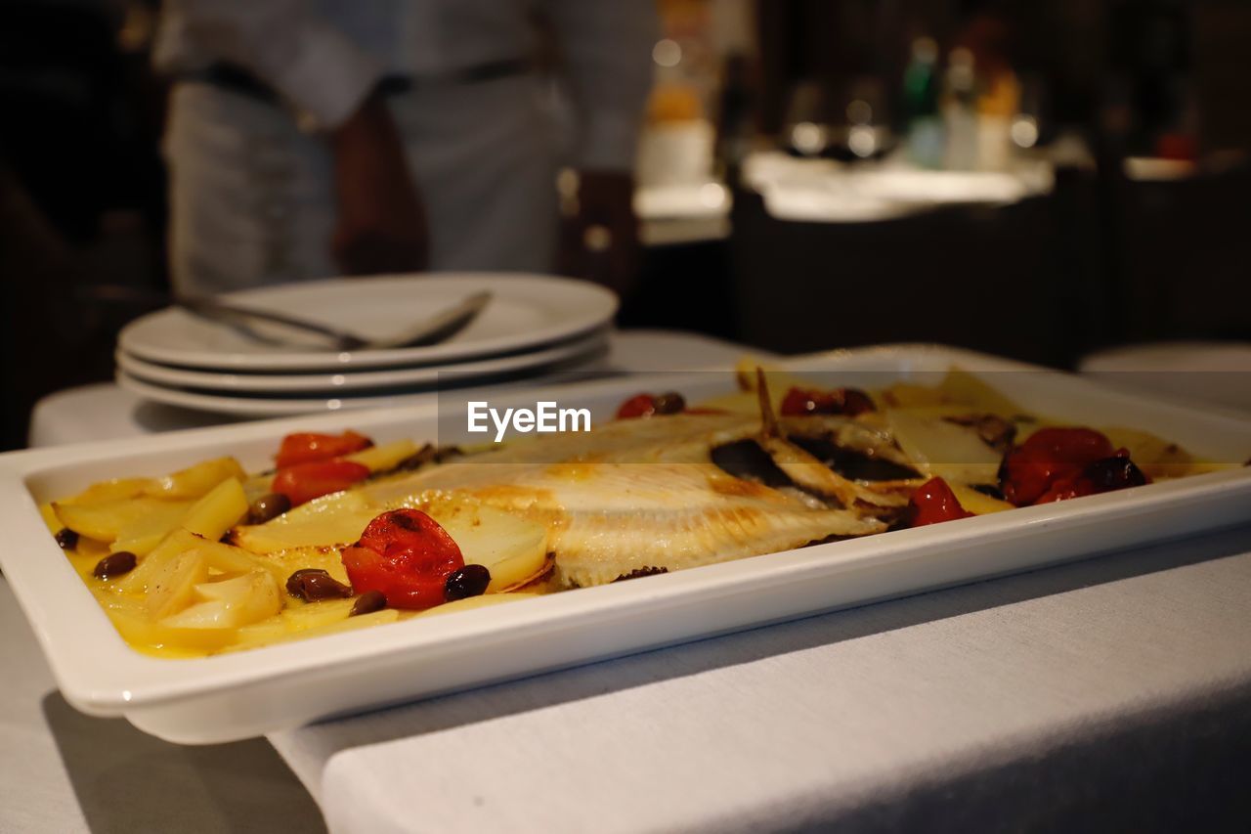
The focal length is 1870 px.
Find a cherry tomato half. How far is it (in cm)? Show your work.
Position in the image: (403, 558)
Opposite edges: (342, 556), (464, 562)
Apparent size = sqrt((464 - 342)**2 + (562 - 556)**2) = 122 px
Real size ~ 4.3 cm
Depth = focal length * real size / apparent size = 1870 * 4.3 / 122 = 65.9 cm
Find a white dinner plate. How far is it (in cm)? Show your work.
Position in the image: (380, 318)
Opposite edges: (117, 341), (613, 303)
Apparent size = sqrt((613 - 117)**2 + (341 - 303)**2) = 497 px
Real size ~ 27.8 cm
Depth = focal length * real size / apparent size = 1870 * 27.8 / 497 = 104.6 cm
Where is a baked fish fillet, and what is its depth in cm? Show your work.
Position in the image: (632, 498)
Opposite edges: (366, 486), (884, 524)
Apparent size = sqrt((884 - 366)**2 + (524 - 486)**2) = 519 px
Real size ~ 19.8 cm
Depth = focal length * real size / apparent size = 1870 * 19.8 / 519 = 71.3 cm
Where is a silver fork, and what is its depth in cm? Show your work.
Position in the image: (345, 338)
Opposite edges: (173, 301), (468, 324)
Apparent size = sqrt((468 - 173)**2 + (324 - 301)**2) = 296 px
Real size ~ 15.4 cm
Depth = focal length * real size / apparent size = 1870 * 15.4 / 296 = 97.3 cm
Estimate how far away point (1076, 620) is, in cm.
66.8
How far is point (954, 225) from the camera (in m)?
1.43
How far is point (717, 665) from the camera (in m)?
0.64
